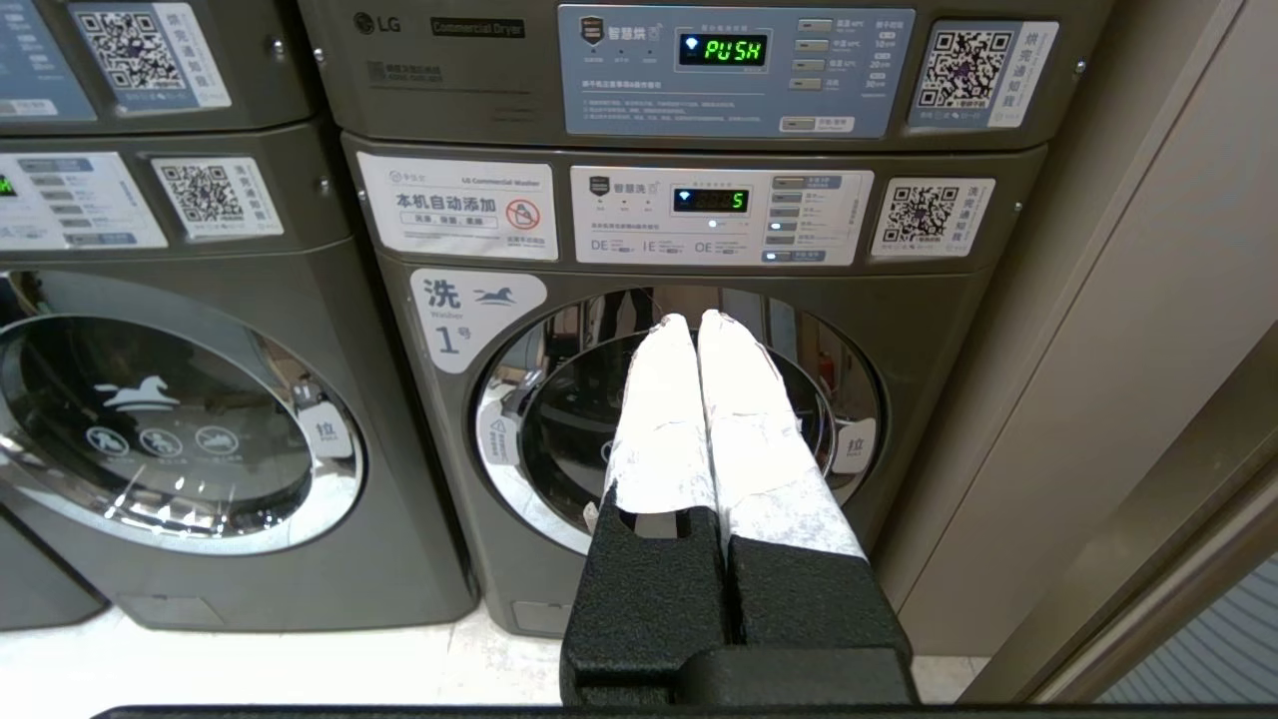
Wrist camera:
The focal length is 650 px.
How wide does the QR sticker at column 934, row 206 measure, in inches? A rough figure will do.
4
